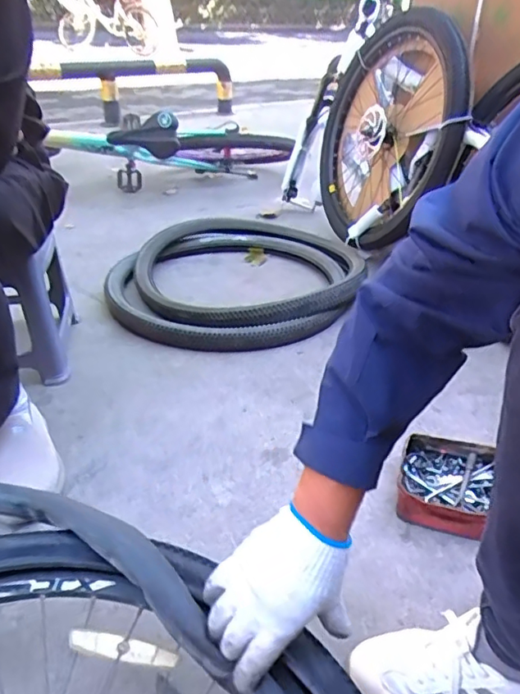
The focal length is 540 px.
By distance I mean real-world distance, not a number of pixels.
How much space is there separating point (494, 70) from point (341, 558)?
1.25 metres

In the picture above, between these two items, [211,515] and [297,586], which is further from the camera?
[211,515]

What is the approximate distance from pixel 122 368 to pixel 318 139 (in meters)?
1.11

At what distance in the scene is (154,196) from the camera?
6.812 ft

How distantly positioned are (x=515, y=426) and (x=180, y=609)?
0.39 metres

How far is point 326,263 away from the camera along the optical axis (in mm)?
1492

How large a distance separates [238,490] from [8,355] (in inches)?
15.91

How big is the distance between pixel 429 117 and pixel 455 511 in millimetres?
1018

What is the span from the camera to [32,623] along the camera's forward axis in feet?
2.16

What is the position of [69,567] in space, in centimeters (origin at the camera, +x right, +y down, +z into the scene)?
(-20.0, 23.1, 57.0)

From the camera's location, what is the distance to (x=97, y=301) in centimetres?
133.2

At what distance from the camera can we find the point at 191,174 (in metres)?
2.26

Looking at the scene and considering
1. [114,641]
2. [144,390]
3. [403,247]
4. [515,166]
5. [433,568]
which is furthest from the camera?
[144,390]

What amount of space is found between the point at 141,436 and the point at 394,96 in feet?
3.66

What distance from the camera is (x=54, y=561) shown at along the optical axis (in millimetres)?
564

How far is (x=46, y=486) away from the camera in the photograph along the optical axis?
0.81m

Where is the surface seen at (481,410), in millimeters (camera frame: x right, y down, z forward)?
(414, 119, 1013)

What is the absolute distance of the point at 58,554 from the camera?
0.57m

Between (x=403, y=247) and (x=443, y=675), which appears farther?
(x=443, y=675)

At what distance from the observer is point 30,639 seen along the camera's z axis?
644 millimetres

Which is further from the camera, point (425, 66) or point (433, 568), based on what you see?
point (425, 66)

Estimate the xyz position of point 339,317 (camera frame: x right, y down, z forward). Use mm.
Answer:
(188, -71, 1280)

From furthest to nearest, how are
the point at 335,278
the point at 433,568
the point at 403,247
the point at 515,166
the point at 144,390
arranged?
1. the point at 335,278
2. the point at 144,390
3. the point at 433,568
4. the point at 403,247
5. the point at 515,166
